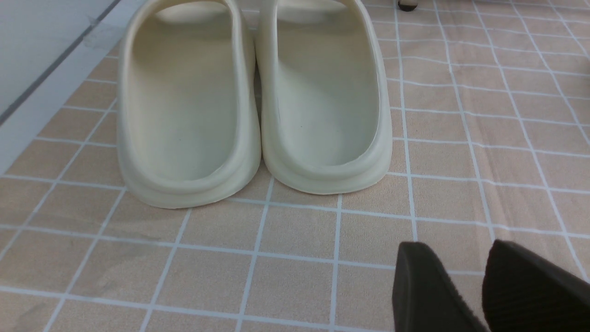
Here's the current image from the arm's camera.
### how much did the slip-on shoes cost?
there's no way to tell their price from the photo.

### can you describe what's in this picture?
a pair of cream-coloured slip-on shoes sits side by side on a tan tiled surface with pale grid lines. two dark gripper fingers poke in at the bottom right, and there's a whitish panel or edge along the left. a few dark bits are partly visible near the top and right edges.

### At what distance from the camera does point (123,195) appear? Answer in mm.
It's 274 mm away.

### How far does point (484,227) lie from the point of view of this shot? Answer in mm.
I'd say 256 mm.

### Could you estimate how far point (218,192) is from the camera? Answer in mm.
Its depth is about 258 mm.

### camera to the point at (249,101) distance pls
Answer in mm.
Approximately 279 mm.

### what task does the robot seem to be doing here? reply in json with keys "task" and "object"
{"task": "possibly approaching to pick up or arrange footwear", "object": "pair of cream slip-on shoes"}

